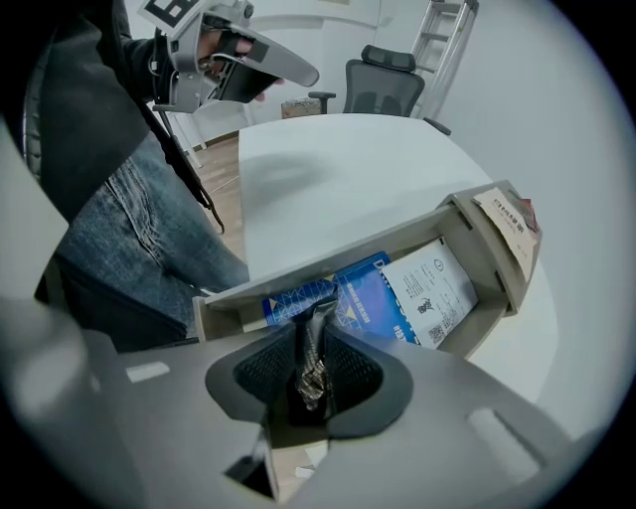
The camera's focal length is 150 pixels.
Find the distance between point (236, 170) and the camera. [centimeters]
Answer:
Its depth is about 140.0 centimeters.
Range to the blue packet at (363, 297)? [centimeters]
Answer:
It's about 12.0 centimeters away.
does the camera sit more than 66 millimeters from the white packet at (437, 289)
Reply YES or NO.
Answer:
YES
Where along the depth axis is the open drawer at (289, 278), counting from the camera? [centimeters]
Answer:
It's roughly 10.5 centimeters from the lens.
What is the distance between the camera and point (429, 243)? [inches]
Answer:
Point (429, 243) sits about 5.4 inches away.
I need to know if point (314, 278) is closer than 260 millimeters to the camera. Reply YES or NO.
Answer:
YES
